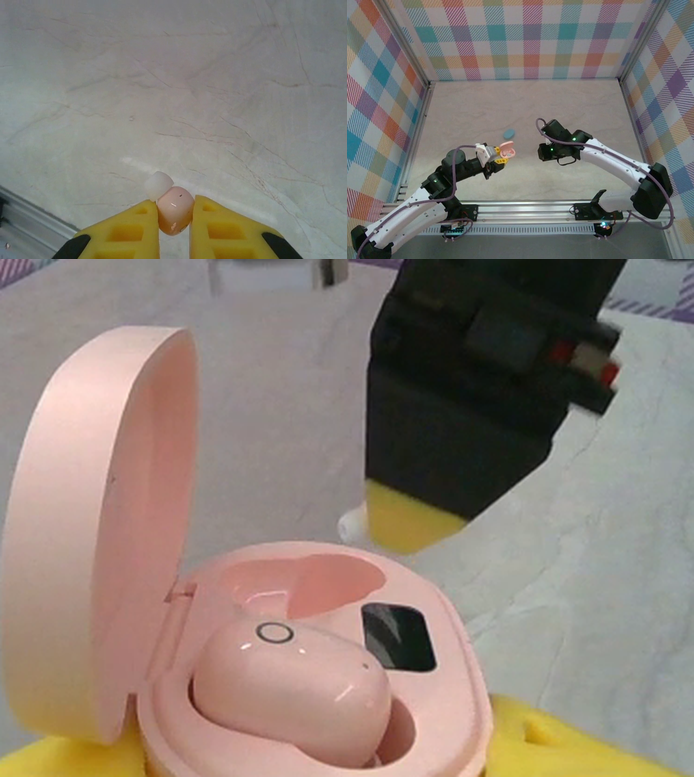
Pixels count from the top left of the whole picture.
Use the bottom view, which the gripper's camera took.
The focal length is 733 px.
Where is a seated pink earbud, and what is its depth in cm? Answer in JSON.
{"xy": [285, 698], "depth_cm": 7.1}
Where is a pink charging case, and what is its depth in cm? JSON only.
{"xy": [318, 768], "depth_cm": 6.7}
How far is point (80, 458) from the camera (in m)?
0.058
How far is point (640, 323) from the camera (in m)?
0.655
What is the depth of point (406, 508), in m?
0.231
